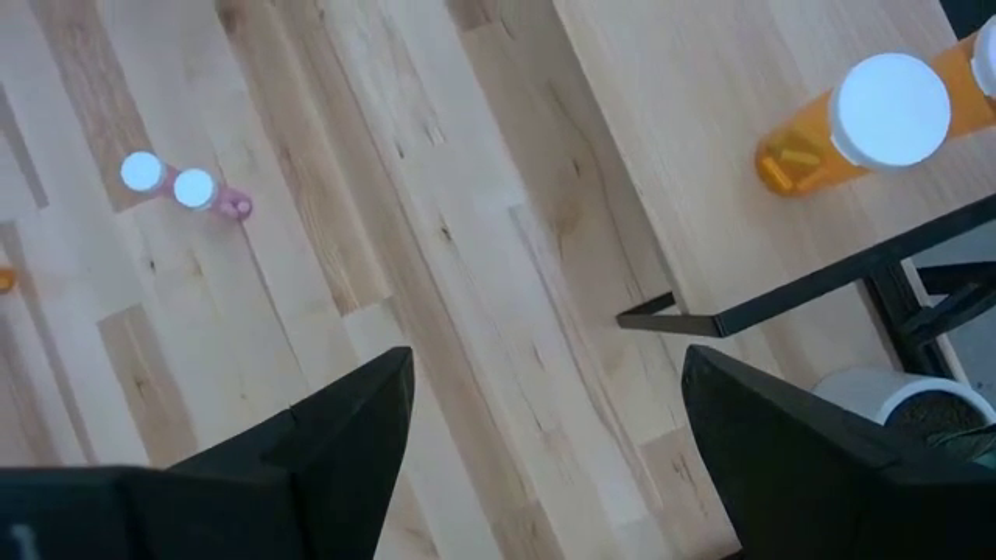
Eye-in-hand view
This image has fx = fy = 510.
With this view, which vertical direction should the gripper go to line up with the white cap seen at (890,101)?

up

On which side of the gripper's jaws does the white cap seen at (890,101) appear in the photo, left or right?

right

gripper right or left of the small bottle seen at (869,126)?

left

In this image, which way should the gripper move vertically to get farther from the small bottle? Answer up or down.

down

